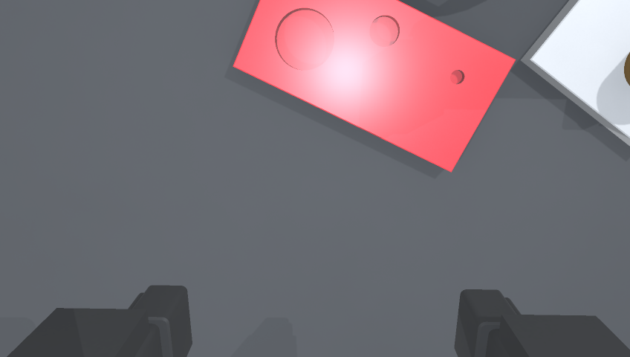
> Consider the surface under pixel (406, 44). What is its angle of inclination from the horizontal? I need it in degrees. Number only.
0
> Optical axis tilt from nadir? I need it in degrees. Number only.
14
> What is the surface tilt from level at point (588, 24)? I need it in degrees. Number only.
0
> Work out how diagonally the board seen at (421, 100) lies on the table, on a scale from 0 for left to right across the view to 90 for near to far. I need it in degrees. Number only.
25
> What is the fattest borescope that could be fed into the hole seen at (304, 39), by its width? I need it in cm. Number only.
3
